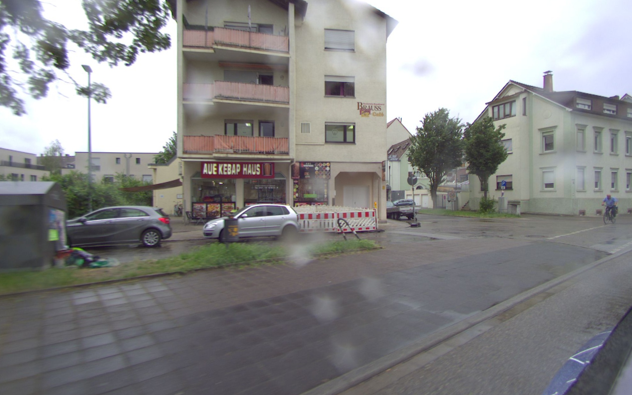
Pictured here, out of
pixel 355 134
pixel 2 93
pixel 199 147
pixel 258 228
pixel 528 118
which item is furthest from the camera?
pixel 528 118

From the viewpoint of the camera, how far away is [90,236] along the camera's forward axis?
427 inches

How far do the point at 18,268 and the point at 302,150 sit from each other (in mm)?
15277

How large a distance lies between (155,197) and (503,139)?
108 ft

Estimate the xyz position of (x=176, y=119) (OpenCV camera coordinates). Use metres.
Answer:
(-7.44, -4.01, 17.63)

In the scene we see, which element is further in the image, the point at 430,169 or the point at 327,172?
the point at 430,169

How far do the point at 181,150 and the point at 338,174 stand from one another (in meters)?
9.74

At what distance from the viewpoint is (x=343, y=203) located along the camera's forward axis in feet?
72.4

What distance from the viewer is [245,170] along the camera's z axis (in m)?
19.5

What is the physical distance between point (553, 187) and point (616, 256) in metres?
26.1

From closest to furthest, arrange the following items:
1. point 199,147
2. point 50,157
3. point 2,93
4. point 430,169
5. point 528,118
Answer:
point 2,93, point 199,147, point 528,118, point 430,169, point 50,157

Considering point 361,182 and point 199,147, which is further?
point 361,182

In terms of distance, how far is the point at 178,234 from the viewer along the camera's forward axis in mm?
14504

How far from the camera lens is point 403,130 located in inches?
2990

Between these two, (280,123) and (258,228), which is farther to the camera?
(280,123)

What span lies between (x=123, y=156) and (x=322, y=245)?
62.6m

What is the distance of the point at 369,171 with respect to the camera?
22310 millimetres

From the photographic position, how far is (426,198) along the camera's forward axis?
1938 inches

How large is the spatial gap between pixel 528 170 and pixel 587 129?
5.49m

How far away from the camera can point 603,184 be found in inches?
1204

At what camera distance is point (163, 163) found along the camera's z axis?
88.4 ft

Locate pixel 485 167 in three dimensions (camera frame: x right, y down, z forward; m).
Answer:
(14.57, -2.47, 28.59)

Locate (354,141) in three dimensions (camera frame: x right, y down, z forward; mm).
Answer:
(2403, -3314, 20541)
